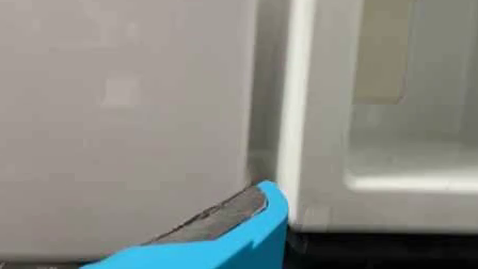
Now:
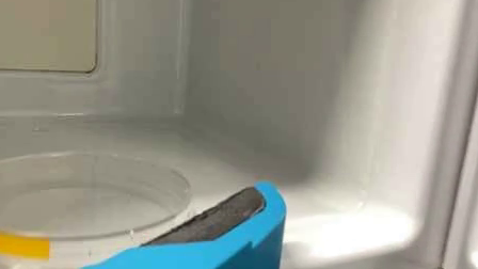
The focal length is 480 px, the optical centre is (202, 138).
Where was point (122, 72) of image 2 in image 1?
[417, 102]
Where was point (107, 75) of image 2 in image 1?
[407, 104]
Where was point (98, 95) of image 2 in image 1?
[400, 117]
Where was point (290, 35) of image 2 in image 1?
out of view
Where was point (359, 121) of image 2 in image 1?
out of view
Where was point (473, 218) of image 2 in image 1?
out of view
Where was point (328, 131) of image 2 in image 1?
out of view
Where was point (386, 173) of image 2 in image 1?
out of view
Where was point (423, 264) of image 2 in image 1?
out of view
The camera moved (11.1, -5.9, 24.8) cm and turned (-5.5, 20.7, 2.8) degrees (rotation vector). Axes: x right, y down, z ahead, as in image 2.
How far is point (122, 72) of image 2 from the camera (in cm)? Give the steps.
Match in image 1: (417, 102)
Lens distortion: small
Without the rotation = (417, 102) rotated by (5.5, -20.7, -2.8) degrees = (229, 54)
Parallax in x = 229 − 122 = 107 px
Pixels from centre = 229 − 202 = 27 px
Depth = (focal length × move right − pixels from centre × move ahead) / parallax = (480 × 11.1 − 27 × 24.8) / 107 = (5328 − 669.6) / 107 = 4658.4 / 107 = 43.5 cm
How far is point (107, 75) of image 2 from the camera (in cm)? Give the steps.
Match in image 1: (407, 104)
Lens distortion: small
Without the rotation = (407, 104) rotated by (5.5, -20.7, -2.8) degrees = (221, 56)
Parallax in x = 221 − 107 = 114 px
Pixels from centre = 221 − 202 = 19 px
Depth = (focal length × move right − pixels from centre × move ahead) / parallax = (480 × 11.1 − 19 × 24.8) / 114 = (5328 − 471.2) / 114 = 4856.8 / 114 = 42.6 cm
